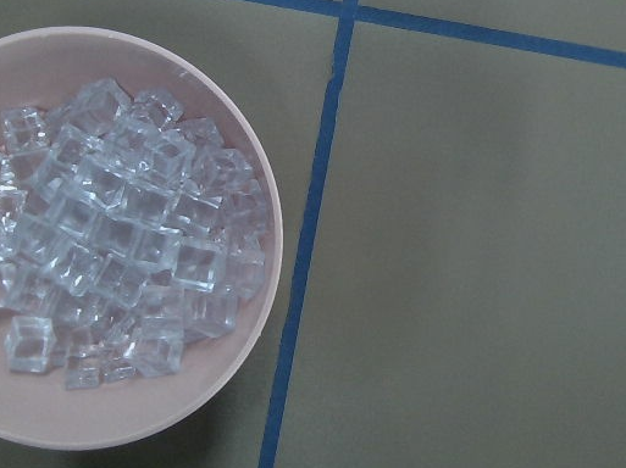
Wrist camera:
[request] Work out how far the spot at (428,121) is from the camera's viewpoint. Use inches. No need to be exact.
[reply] 14
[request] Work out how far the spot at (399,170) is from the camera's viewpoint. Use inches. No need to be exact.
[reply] 14
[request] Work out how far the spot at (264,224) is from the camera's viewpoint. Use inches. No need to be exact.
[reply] 12
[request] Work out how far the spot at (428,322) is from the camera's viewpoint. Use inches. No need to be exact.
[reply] 14
